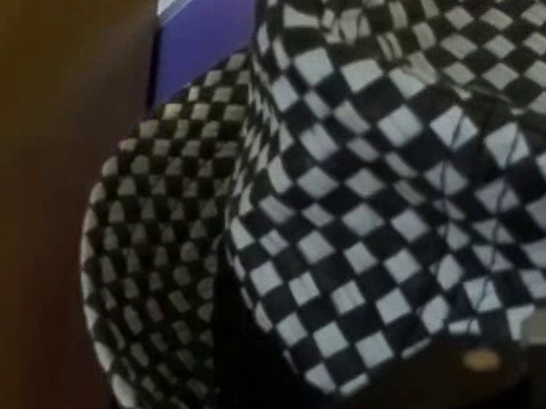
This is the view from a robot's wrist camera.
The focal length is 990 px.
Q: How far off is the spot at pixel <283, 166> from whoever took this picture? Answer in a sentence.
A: Along the camera's viewing axis, the spot at pixel <283, 166> is 185 millimetres out.
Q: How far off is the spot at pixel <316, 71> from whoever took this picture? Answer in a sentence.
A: Along the camera's viewing axis, the spot at pixel <316, 71> is 171 millimetres out.
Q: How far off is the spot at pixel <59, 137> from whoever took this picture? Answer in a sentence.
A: Along the camera's viewing axis, the spot at pixel <59, 137> is 1010 millimetres out.
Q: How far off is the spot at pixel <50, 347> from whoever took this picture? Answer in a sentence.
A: Along the camera's viewing axis, the spot at pixel <50, 347> is 804 millimetres out.
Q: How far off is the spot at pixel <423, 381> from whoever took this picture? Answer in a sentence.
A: Along the camera's viewing axis, the spot at pixel <423, 381> is 115 millimetres out.
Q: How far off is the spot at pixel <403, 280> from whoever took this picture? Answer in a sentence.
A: Along the camera's viewing axis, the spot at pixel <403, 280> is 180 millimetres out.
